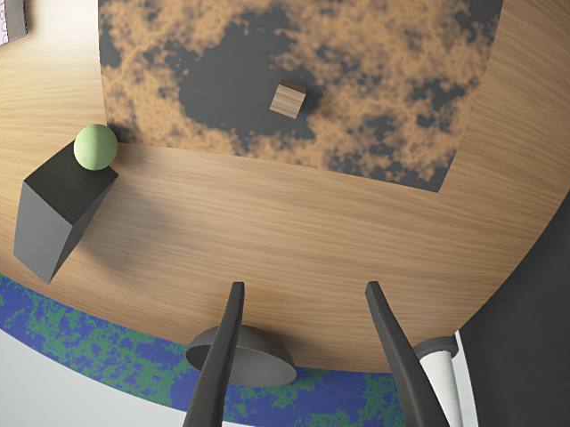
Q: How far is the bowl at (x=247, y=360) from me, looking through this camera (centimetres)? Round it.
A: approximately 46 centimetres
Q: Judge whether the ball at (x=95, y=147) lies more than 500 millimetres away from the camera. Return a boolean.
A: false
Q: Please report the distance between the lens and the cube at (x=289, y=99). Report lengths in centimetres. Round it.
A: approximately 19 centimetres
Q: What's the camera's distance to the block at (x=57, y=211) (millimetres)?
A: approximately 192 millimetres
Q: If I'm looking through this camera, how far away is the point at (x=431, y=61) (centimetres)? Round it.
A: approximately 18 centimetres
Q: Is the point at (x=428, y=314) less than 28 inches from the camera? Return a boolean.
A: true
